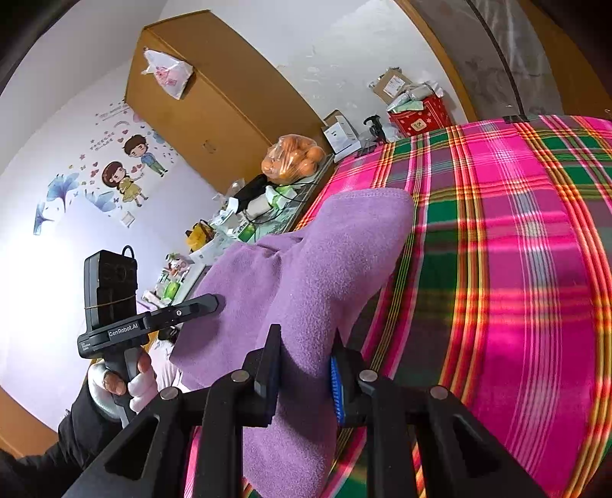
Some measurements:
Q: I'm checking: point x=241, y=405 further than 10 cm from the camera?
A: no
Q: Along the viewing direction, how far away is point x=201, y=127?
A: Looks like 119.8 cm.
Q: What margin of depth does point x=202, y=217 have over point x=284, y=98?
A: Looks like 49.2 cm.
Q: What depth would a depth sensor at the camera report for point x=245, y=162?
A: Roughly 134.0 cm.
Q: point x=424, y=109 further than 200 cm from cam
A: no
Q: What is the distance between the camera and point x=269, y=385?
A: About 7.7 cm.
